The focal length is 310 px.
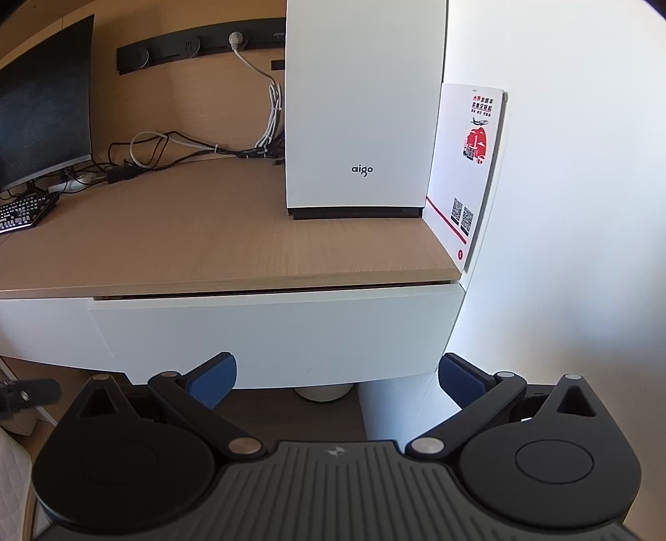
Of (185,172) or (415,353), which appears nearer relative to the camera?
(415,353)

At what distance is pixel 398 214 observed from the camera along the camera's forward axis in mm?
453

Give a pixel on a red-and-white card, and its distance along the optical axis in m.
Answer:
(466, 166), 0.313 m

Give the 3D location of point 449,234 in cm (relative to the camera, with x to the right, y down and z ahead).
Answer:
(14.0, -5.5, 37.2)

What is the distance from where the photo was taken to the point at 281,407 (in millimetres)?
1009

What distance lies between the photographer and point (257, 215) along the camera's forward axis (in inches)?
17.77

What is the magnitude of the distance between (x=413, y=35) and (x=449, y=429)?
403 millimetres

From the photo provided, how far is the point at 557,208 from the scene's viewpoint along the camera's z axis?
0.633ft

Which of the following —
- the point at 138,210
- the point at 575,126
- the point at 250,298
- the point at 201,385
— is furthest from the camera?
the point at 138,210

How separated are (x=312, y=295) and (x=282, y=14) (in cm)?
69.5

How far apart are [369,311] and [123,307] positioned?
298 millimetres

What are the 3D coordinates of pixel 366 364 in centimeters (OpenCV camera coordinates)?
(4.1, 11.3, 40.9)

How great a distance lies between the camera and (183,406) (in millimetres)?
68

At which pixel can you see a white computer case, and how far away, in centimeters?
(362, 108), 35.5 centimeters

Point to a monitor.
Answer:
(42,104)

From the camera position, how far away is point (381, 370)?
0.42 m

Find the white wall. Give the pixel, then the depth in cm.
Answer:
(562, 208), 18.7 cm

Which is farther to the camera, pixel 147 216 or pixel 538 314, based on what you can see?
pixel 147 216

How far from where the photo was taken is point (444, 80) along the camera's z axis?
0.33 meters

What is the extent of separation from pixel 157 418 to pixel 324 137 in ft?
1.22

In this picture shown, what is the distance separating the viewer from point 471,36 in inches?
9.79
